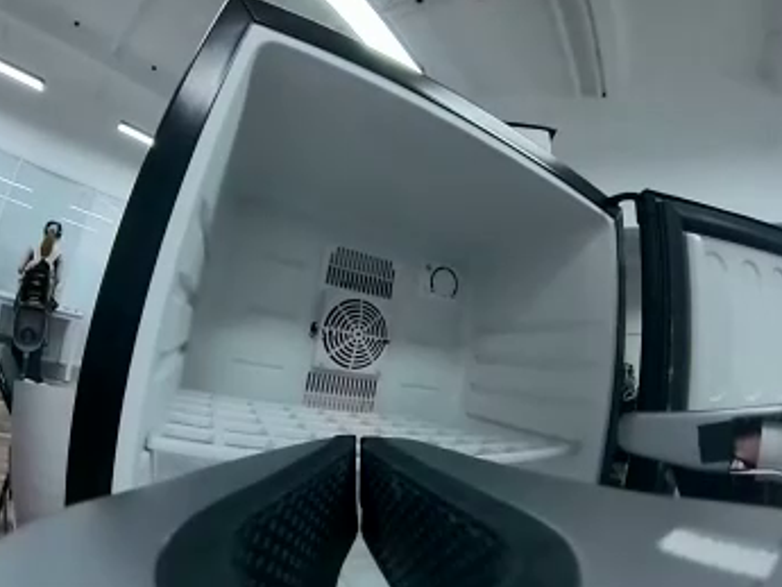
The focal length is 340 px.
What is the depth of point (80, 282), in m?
3.078
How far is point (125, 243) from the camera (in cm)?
13.3
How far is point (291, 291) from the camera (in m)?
0.369
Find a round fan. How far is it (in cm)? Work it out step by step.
Pixel: (354, 329)
Edge pixels: (355, 300), (355, 370)
Size in the image = 370 - 300 = 70 px
Actual size: about 8.3 cm
Depth = focal length * actual size / size in the image = 340 * 8.3 / 70 = 40.3 cm
